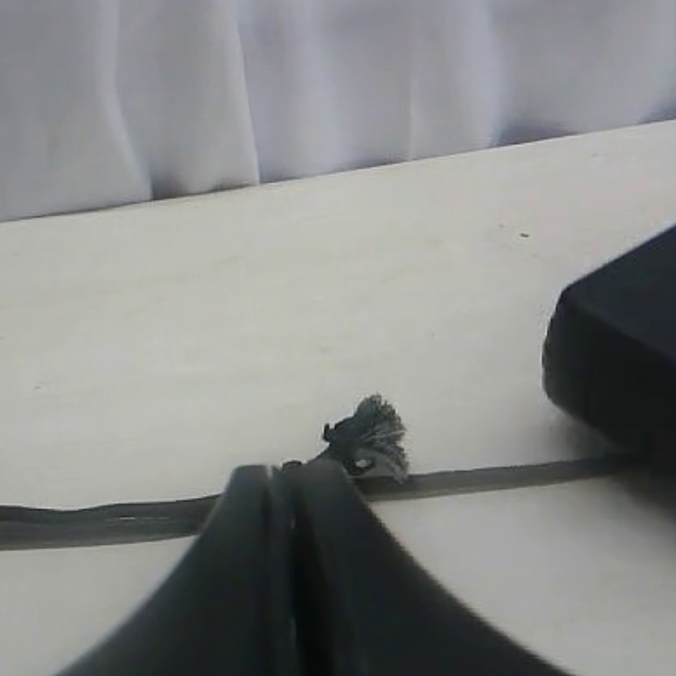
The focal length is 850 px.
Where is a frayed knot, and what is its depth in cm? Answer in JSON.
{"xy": [370, 436], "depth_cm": 38.5}
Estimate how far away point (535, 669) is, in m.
0.065
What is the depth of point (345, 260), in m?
0.553
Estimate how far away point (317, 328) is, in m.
0.490
